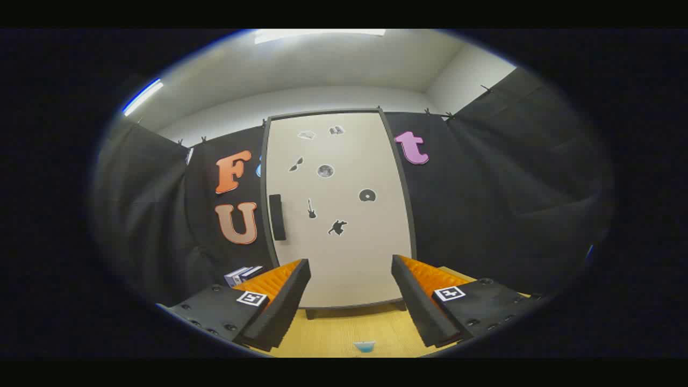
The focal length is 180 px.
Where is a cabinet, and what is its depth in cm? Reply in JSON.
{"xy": [344, 215], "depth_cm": 50.1}
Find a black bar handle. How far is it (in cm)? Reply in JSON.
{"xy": [277, 217], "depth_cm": 47.1}
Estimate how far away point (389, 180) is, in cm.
52.2
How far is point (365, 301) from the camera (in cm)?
46.6
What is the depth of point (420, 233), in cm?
97.7
